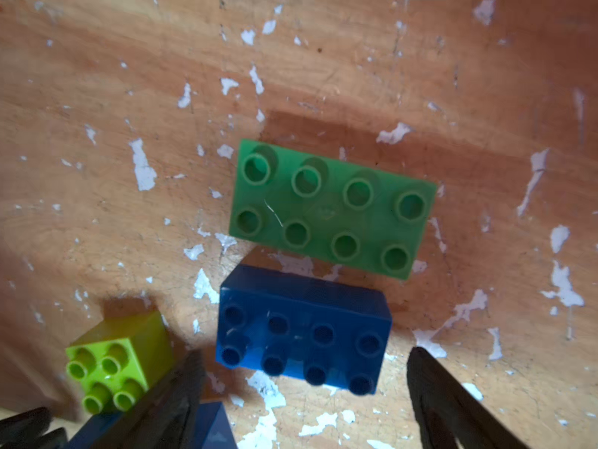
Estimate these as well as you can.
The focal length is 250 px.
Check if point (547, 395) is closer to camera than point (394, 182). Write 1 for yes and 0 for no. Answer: 0
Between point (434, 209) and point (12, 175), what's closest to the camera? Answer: Point (434, 209)
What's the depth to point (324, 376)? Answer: 9 cm
